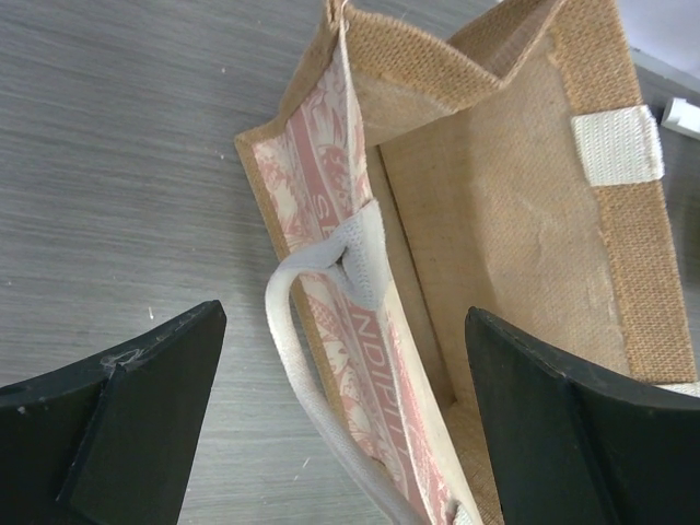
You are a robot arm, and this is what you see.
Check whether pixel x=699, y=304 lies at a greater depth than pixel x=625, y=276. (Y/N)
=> Y
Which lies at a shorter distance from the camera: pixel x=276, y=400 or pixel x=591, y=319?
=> pixel x=591, y=319
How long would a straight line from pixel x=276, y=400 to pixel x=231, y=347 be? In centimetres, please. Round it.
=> 7
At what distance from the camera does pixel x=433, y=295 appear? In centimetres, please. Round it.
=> 42
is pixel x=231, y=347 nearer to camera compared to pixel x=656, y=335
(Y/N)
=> N
